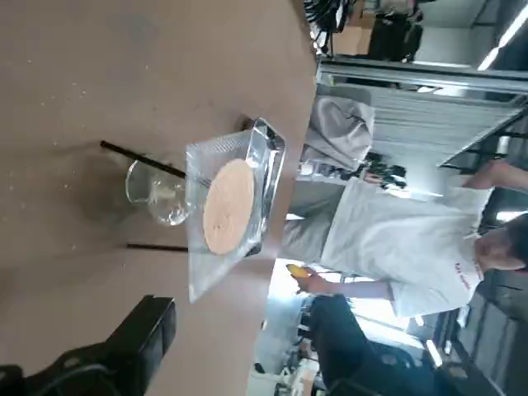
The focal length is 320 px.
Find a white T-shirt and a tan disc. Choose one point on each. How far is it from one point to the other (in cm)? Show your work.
White T-shirt: pixel (411, 243), depth ≈ 124.9 cm
Tan disc: pixel (228, 206), depth ≈ 26.6 cm
Offset in the image plane ≈ 62.2 cm
Depth offset = 124.9 - 26.6 = 98.3 cm
Total distance = √(offset in the image plane² + depth offset²) = √(62.2² + 98.3²) = 116.3 cm
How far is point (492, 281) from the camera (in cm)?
531.3
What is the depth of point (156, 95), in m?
0.34
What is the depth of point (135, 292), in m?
0.38
